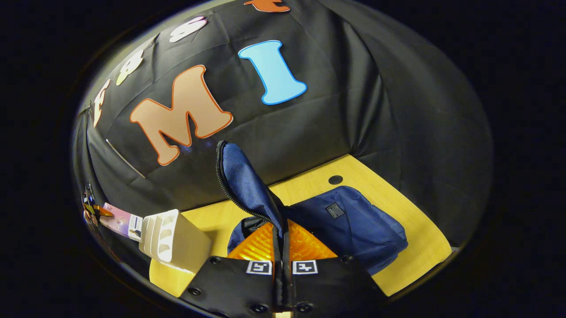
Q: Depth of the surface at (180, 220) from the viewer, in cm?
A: Depth: 32.2 centimetres.
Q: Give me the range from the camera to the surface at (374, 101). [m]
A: 0.432 metres, roughly.
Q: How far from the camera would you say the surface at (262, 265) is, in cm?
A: Somewhere near 6.2 centimetres.
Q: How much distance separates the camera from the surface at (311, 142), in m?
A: Roughly 0.488 metres from the viewpoint.
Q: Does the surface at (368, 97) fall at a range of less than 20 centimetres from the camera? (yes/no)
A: no
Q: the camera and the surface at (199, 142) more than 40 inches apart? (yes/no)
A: no
